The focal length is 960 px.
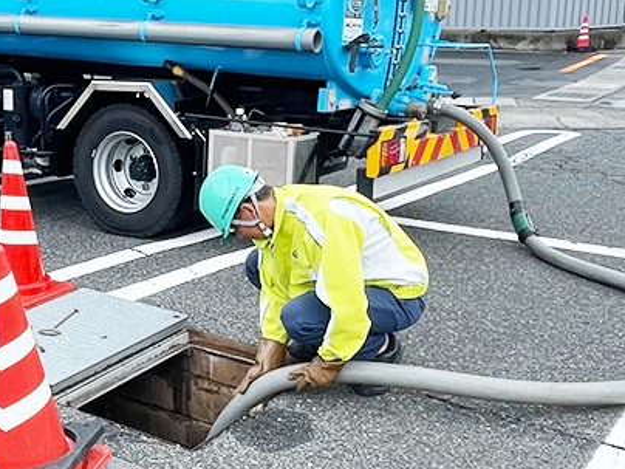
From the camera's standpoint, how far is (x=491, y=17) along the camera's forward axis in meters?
22.0

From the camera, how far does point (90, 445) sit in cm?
326

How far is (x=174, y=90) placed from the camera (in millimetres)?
6386

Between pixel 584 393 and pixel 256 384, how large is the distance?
49.9 inches

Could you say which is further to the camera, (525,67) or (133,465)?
(525,67)

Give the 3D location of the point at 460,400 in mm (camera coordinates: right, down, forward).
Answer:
(591, 679, 4059)

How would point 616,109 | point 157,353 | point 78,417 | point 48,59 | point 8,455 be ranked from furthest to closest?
point 616,109 → point 48,59 → point 157,353 → point 78,417 → point 8,455

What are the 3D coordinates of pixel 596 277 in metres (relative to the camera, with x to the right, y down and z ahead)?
(1.56, 0.25, 5.71)

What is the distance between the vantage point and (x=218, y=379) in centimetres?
466

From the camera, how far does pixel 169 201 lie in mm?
6373

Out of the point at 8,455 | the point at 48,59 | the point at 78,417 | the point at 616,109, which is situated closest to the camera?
the point at 8,455

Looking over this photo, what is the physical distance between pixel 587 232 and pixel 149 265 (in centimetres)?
309

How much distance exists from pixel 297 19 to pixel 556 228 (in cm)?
258

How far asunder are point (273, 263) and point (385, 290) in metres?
0.48

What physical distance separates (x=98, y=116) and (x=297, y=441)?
3.68 meters

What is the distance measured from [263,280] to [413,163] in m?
2.70

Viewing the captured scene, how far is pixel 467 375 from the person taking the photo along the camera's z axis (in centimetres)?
394

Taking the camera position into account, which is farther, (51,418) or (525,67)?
(525,67)

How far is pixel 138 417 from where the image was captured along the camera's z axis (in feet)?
16.1

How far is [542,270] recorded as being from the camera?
19.8 feet

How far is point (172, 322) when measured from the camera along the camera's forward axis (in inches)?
185

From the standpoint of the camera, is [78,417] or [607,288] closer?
[78,417]

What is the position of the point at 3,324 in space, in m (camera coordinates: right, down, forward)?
(-1.00, 0.29, 3.00)
